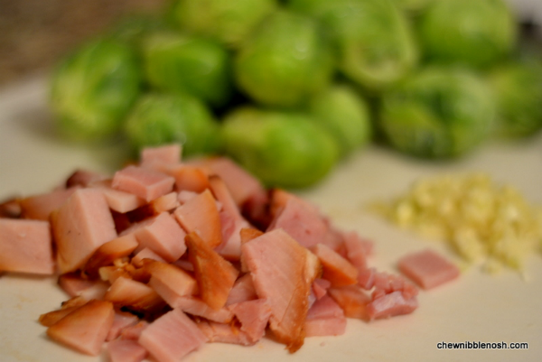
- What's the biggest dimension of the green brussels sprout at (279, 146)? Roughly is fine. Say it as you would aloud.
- Three centimetres.
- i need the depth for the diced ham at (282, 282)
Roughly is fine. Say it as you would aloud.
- Eighteen centimetres.
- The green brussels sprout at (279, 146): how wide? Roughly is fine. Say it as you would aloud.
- Two centimetres.
